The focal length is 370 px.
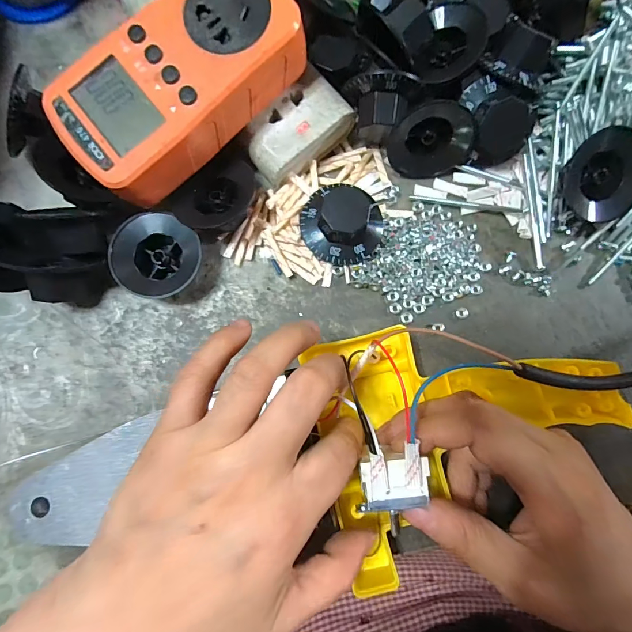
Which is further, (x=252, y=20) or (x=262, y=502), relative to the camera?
(x=252, y=20)

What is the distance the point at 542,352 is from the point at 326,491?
163 millimetres

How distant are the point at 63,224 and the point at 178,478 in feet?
0.52

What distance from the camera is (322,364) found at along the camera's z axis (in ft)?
0.49

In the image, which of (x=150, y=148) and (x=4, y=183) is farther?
(x=4, y=183)

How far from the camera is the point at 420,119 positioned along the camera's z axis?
0.21 metres

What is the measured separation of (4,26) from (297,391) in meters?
0.32

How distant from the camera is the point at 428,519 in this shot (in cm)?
16.8

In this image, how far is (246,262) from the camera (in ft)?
0.76

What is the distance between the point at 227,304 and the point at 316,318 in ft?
0.18

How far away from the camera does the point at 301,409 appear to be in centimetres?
13.7

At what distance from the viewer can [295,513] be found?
13.5 centimetres

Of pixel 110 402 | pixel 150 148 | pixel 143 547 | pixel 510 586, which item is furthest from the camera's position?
pixel 110 402

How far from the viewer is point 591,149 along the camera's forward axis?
0.21 metres

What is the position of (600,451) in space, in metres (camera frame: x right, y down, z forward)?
(0.169, 0.081, 0.219)

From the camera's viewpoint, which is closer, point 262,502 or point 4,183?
point 262,502

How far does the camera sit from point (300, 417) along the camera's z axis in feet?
0.45

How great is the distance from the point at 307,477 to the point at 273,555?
2.8 cm

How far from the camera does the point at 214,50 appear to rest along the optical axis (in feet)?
0.60

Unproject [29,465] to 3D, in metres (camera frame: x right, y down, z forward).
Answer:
(-0.159, 0.083, 0.206)

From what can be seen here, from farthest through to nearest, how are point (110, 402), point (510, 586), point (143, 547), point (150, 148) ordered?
point (110, 402), point (150, 148), point (510, 586), point (143, 547)

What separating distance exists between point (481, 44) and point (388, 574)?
0.29m

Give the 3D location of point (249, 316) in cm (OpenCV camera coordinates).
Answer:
(-4.0, 0.1, 22.5)
